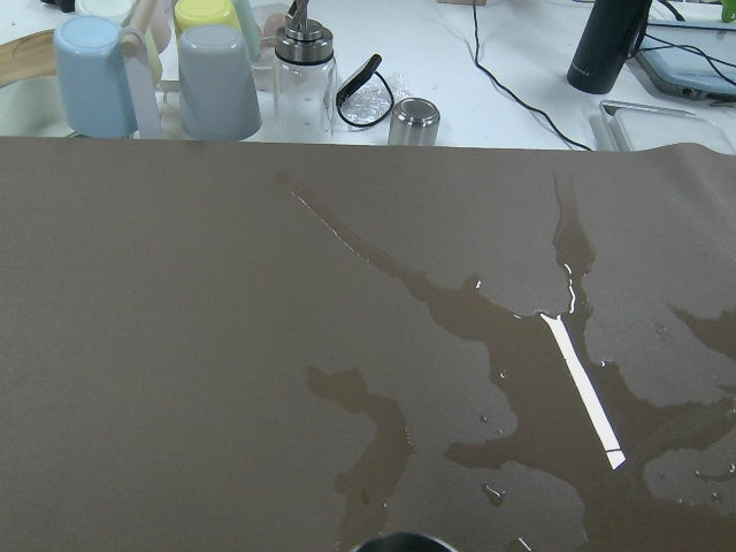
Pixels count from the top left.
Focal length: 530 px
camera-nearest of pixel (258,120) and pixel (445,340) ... pixel (445,340)
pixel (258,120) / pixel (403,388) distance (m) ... 0.31
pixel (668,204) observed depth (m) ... 0.46
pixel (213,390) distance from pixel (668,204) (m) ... 0.40
